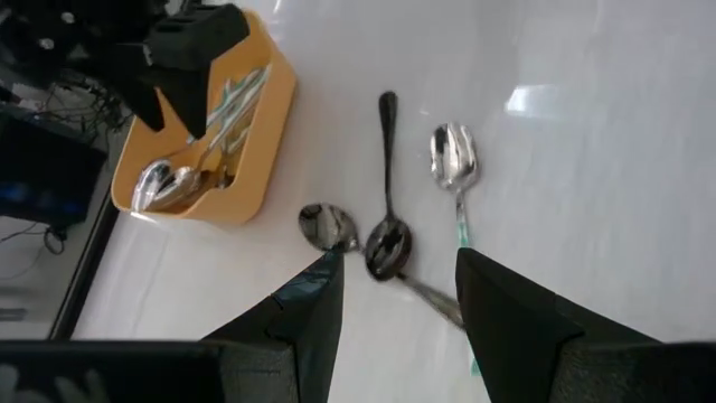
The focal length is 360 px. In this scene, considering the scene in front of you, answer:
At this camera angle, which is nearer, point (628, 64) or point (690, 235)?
point (690, 235)

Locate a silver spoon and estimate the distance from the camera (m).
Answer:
(326, 225), 0.307 m

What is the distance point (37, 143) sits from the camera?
2.03 m

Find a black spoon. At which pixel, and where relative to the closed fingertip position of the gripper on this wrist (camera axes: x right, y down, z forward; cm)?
(387, 178), offset (1.2, -4.1, 19.9)

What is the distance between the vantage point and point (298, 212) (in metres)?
0.35

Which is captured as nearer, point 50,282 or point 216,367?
point 216,367

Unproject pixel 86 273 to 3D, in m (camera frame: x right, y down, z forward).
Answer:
(-0.358, 0.089, 0.467)

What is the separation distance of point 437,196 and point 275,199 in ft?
0.54

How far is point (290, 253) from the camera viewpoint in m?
0.34

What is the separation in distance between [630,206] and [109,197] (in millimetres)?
566

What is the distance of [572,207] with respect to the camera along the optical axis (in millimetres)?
240

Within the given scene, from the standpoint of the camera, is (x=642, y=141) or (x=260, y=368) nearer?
(x=260, y=368)

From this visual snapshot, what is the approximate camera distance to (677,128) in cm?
22.6

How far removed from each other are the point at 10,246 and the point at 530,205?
338.0cm

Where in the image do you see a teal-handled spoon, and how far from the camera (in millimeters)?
[454, 168], 274 millimeters

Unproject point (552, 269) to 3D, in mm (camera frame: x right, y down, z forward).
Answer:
(125, 42, 236)

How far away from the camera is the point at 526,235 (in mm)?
249

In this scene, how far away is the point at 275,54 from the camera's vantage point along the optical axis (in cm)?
35.4

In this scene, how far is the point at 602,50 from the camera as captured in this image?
260 millimetres

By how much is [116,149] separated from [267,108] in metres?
2.45
